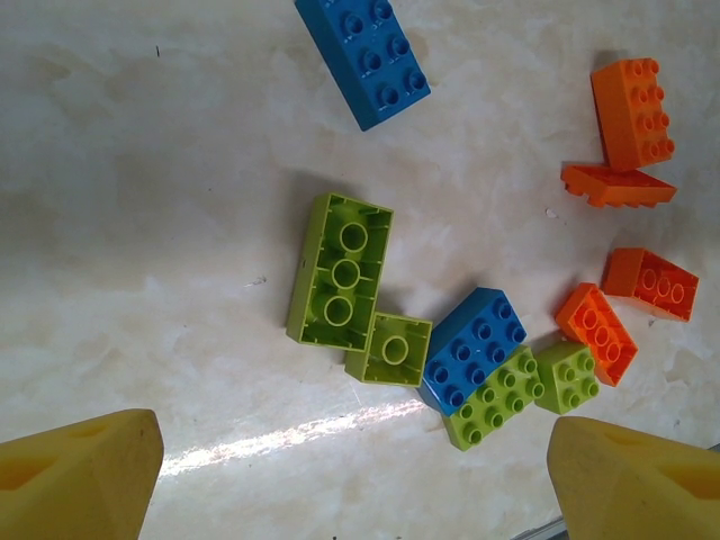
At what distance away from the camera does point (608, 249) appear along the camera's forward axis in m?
0.288

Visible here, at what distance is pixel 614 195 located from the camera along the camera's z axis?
24.6 cm

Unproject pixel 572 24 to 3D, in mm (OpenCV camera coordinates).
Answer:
(133, -151, 264)

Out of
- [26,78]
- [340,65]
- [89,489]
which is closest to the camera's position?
[89,489]

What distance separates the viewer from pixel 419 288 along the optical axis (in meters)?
0.230

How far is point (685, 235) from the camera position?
323 millimetres

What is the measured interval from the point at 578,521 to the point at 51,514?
89mm

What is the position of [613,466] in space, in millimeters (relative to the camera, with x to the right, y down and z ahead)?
(43, 32, 73)

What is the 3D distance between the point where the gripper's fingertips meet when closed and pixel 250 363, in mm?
112

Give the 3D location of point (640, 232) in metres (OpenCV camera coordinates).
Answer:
(0.198, -0.028, 0.301)

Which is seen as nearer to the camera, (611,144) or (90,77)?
(90,77)

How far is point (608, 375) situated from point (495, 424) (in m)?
0.089

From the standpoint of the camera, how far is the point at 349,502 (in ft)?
0.720

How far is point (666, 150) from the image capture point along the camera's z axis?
26.2 cm

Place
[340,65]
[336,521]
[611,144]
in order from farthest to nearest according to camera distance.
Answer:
[611,144] → [336,521] → [340,65]

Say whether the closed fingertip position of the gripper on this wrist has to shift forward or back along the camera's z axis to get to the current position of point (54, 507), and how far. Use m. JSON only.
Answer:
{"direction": "back", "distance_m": 0.031}

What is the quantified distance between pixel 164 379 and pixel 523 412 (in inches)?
7.98

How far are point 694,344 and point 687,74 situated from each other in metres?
0.199

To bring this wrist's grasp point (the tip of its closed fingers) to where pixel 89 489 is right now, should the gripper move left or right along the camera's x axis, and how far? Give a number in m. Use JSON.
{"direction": "left", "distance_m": 0.043}

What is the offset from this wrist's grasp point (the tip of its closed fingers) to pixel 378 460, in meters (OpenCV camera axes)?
(0.012, 0.061, 0.131)

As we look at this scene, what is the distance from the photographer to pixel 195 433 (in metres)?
0.187

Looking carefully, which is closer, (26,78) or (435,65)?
(26,78)

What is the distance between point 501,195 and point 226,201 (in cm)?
15.1

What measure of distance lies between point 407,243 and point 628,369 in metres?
0.199

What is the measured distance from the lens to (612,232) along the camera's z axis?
0.949ft

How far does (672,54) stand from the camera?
12.00 inches

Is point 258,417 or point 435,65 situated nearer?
point 258,417
